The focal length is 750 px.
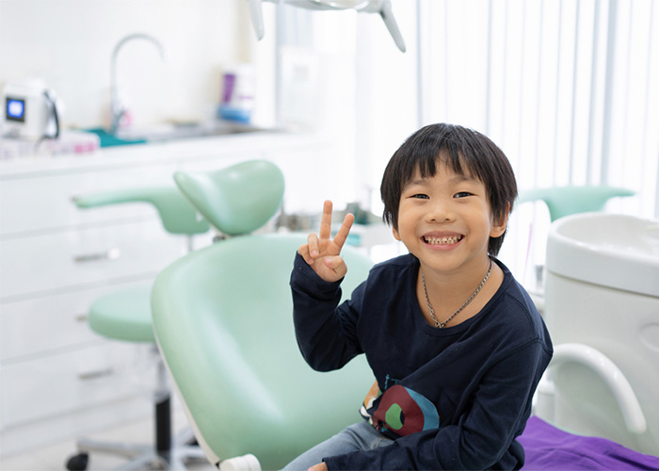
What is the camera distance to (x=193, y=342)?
140 centimetres

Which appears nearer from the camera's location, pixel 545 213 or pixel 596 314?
pixel 596 314

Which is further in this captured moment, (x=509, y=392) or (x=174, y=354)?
(x=174, y=354)

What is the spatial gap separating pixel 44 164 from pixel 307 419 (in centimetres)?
148

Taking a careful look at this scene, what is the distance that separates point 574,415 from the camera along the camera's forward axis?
4.73 ft

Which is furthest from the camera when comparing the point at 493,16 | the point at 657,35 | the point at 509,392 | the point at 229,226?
the point at 493,16

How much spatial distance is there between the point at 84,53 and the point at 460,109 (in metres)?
1.64

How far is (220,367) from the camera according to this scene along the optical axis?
1.40 m

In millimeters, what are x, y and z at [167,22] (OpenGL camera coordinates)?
(-741, 973, -3434)

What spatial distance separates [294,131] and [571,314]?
6.72 ft

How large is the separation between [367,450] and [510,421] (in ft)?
0.77

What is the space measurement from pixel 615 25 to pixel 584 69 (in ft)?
0.52

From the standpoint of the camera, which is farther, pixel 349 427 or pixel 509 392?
pixel 349 427

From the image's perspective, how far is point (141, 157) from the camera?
2.71 meters

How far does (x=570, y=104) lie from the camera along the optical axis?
2.34 metres

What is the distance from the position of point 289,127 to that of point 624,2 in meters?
1.54

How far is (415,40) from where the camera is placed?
280cm

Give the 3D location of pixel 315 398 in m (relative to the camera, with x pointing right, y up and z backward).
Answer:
(-0.03, -0.33, -1.54)

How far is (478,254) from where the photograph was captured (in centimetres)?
114

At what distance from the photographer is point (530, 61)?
2430 mm

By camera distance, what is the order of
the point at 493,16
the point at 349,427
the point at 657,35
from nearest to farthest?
the point at 349,427 < the point at 657,35 < the point at 493,16

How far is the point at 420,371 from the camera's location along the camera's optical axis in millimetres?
1165

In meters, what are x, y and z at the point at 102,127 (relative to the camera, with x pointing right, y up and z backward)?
(-1.00, 0.47, -3.31)
